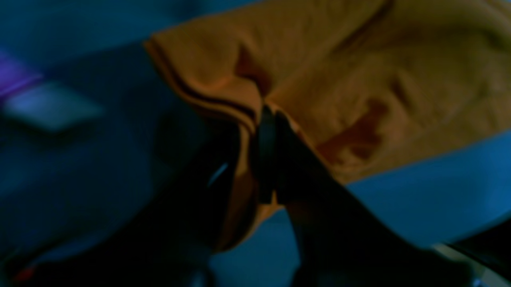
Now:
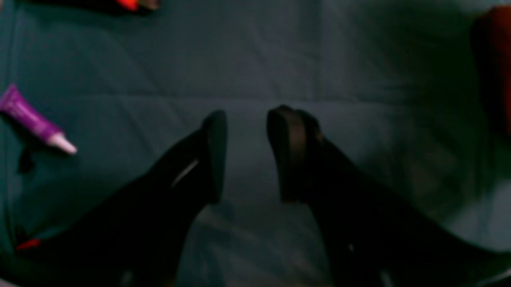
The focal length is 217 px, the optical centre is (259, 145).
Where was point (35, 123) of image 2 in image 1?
out of view
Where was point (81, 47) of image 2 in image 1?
out of view
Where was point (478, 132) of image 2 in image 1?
out of view
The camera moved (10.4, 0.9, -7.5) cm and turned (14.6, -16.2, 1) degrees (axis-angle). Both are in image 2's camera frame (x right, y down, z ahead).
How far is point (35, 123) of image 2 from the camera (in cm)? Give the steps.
In image 1: out of view, so can't triangulate
Depth by eye ~ 17.5 cm
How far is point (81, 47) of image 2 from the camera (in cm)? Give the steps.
In image 1: out of view, so can't triangulate
Depth by eye ~ 18.8 cm
